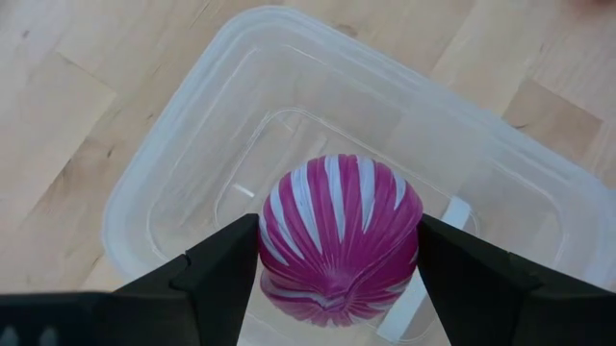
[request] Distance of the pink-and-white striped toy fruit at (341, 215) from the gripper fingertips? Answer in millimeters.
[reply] 22 millimeters.
